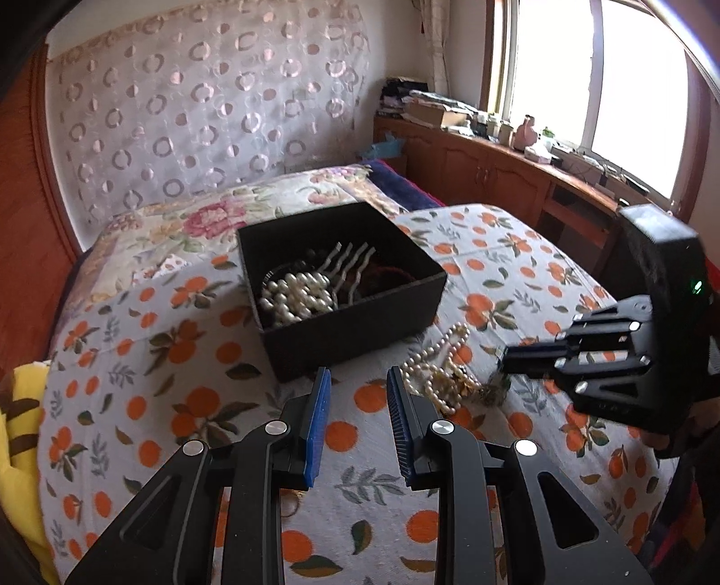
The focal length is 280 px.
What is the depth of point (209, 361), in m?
0.186
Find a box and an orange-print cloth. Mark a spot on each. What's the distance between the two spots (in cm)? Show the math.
Box: at (343, 334), depth ≈ 17.0 cm
Orange-print cloth: at (163, 364), depth ≈ 17.9 cm
Offset in the image plane ≈ 15.2 cm
Depth offset = 17.9 - 17.0 = 0.9 cm
Total distance = √(offset in the image plane² + depth offset²) = √(15.2² + 0.9²) = 15.2 cm
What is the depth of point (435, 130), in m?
1.413
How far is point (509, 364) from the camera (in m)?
0.173
